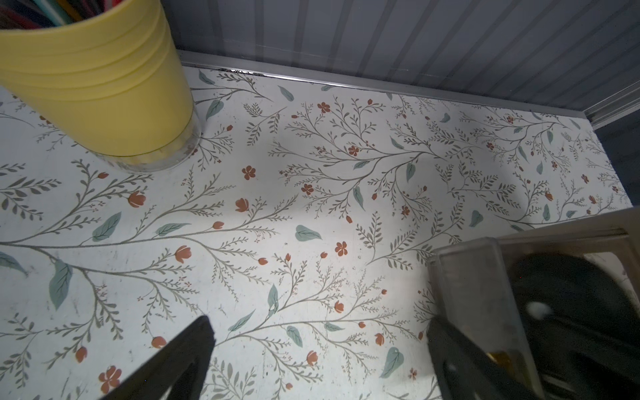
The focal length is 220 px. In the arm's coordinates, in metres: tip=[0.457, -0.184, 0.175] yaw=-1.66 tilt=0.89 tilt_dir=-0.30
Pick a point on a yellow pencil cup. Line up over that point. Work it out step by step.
Yellow pencil cup: pixel (96, 72)
Going straight down, the gripper lands at: (282, 310)
Error right in the image ≈ -0.131 m
Error up in the image ≈ 0.126 m
Image right, in the arm's axes = (cos(yaw), sin(yaw)) = (cos(-1.66), sin(-1.66)) = (-0.089, -0.996)
Image up, in the arm's axes = (-sin(yaw), cos(yaw)) = (0.996, -0.089)
Move = error right · image right + error up · image up = -0.131 · (-0.089, -0.996) + 0.126 · (0.996, -0.089) = (0.137, 0.119) m
New position = tip + move = (0.457, -0.184) + (0.137, 0.119) = (0.594, -0.065) m
Distance to move = √(0.137² + 0.119²) = 0.181 m
Lined up before moving (within 0.02 m)? 0.181 ≥ 0.02, so no
